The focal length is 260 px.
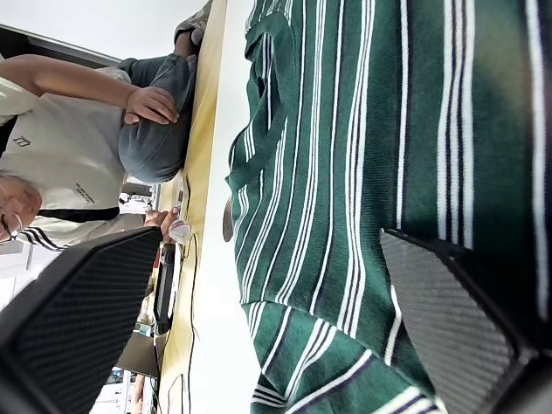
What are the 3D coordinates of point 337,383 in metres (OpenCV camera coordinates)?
(0.024, 0.069, 0.099)

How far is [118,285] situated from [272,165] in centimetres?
14.5

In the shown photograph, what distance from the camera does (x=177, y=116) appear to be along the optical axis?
72.4 cm

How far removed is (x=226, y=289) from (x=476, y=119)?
0.246m

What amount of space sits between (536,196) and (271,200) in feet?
0.464

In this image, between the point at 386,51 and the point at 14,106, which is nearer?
the point at 386,51

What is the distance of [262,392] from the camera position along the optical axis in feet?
0.492

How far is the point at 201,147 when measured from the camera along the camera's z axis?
1.747ft

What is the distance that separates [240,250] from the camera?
0.707 feet

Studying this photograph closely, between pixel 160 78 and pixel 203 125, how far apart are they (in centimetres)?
34.6

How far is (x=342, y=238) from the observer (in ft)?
0.385

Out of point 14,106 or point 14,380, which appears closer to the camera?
point 14,380

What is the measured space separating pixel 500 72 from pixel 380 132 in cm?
3.9

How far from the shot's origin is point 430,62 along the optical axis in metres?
0.095

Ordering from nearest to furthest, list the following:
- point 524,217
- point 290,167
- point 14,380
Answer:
point 14,380 → point 524,217 → point 290,167

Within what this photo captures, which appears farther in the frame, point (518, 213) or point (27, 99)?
point (27, 99)

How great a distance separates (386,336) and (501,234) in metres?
0.045

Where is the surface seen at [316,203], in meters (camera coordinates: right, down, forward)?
(0.022, -0.002, 0.142)

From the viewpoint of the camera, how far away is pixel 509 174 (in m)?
0.073

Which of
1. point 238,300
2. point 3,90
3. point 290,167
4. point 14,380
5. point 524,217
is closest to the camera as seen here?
point 14,380

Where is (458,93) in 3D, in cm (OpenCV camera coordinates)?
(5.8, -3.6, 8.6)

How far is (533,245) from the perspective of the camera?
6.6cm

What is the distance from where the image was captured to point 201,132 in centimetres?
55.4
